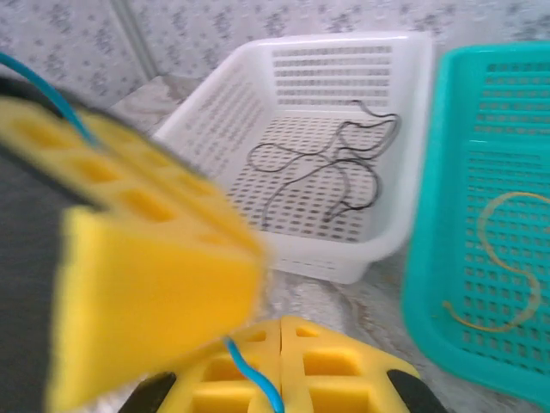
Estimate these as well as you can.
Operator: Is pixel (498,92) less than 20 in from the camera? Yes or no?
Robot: yes
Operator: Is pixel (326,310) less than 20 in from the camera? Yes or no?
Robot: yes
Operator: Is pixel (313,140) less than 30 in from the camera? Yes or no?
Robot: yes
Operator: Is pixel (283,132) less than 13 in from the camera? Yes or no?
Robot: no
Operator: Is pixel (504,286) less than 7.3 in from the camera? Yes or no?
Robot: no
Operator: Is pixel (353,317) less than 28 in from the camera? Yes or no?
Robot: yes
